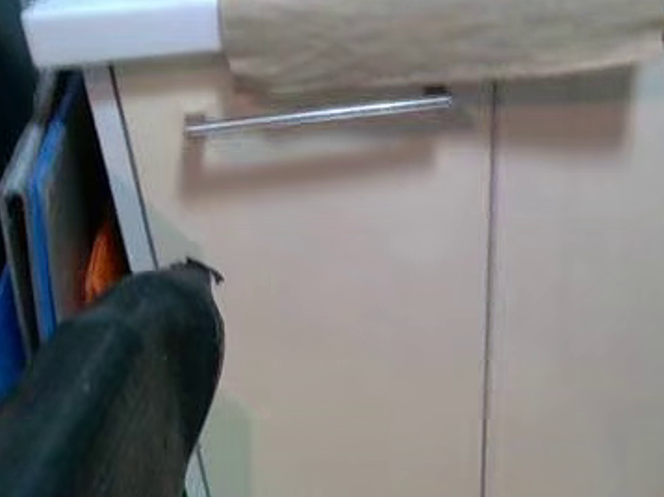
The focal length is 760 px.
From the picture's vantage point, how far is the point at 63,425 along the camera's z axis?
6.6 centimetres

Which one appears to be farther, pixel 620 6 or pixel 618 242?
pixel 618 242

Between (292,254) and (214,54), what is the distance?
0.599ft

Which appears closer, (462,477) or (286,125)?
(286,125)

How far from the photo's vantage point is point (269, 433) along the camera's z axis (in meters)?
0.741

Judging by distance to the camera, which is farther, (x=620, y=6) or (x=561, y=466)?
(x=561, y=466)

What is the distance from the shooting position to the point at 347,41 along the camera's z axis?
536mm

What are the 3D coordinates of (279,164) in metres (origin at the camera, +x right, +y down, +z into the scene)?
(-0.040, -0.066, 0.598)

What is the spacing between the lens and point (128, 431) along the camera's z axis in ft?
0.245

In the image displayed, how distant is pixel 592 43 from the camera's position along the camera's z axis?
55.6cm

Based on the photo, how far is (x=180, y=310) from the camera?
90mm

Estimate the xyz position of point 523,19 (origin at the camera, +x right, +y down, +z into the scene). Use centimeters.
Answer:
(14.3, -16.9, 54.2)

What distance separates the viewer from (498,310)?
70.7cm

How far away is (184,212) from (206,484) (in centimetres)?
30.4

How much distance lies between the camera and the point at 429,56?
54.8 cm

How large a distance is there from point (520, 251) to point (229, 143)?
0.915 ft

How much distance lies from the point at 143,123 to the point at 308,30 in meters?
0.141

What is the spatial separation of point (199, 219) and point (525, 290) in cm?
30.6

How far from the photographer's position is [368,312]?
68.6cm

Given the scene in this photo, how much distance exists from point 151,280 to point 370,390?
660 mm

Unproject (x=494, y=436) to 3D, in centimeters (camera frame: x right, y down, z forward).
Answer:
(17.3, 19.9, 79.3)
